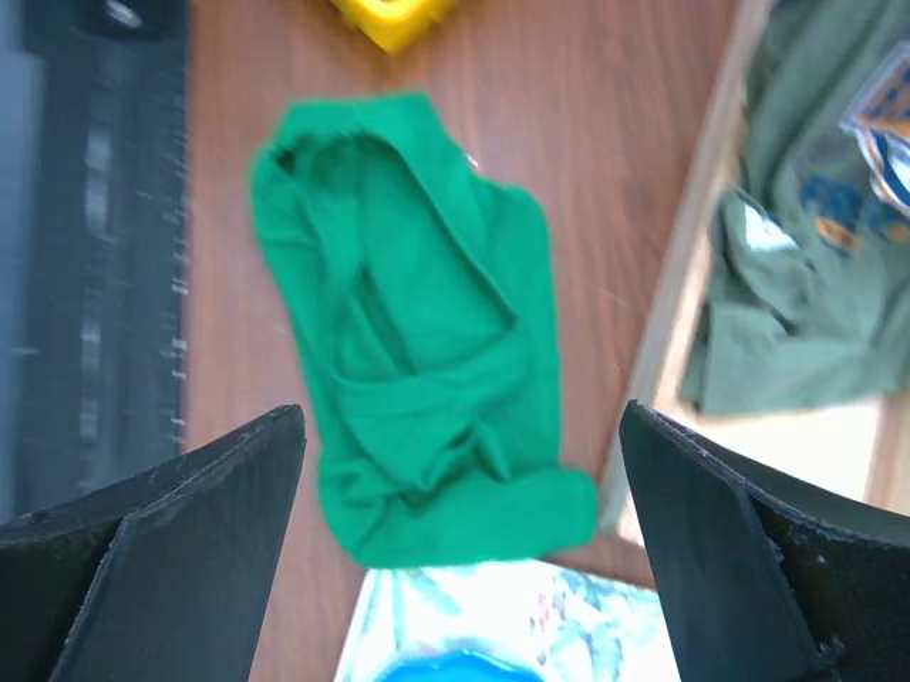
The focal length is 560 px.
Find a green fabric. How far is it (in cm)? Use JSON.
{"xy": [408, 263], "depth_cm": 40.9}
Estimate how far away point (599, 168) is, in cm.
48.4
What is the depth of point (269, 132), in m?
0.452
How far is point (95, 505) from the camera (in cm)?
8.1
